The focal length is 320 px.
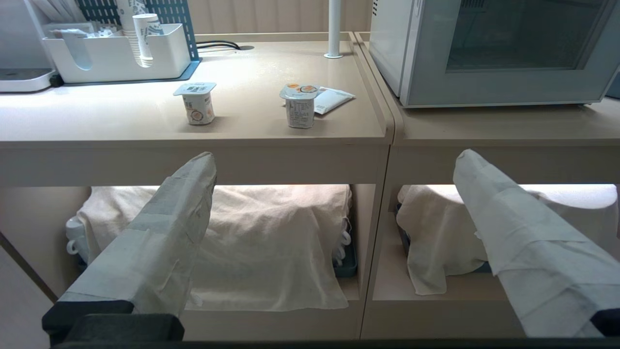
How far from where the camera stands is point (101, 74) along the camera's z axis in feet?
2.471

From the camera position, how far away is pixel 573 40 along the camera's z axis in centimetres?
54.9

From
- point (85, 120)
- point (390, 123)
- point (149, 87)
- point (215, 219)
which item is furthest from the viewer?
point (215, 219)

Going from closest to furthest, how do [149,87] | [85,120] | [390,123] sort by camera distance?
[390,123], [85,120], [149,87]

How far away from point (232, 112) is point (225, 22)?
2.019 feet

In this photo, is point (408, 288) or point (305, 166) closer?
point (305, 166)

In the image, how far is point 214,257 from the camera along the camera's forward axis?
2.750 feet

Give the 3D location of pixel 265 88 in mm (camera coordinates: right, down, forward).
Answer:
(-99, -205, 717)

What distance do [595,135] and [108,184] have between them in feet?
2.850

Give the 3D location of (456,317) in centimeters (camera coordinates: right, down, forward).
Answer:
(41.2, 38.9, 87.8)

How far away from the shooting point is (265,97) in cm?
67.3

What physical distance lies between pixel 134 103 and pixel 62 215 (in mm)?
435

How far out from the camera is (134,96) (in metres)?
0.693

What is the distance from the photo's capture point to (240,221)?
821mm

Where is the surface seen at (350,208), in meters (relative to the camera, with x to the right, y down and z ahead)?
(0.114, 0.080, 0.867)

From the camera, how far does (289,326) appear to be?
0.893 m

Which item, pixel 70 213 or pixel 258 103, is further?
pixel 70 213

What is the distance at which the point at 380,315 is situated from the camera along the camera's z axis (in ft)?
2.869

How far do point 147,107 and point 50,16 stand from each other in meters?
0.356

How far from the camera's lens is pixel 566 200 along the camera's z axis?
2.494ft

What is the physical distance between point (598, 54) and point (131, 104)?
0.886m

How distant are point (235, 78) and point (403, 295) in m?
0.711

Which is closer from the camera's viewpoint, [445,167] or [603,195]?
[445,167]
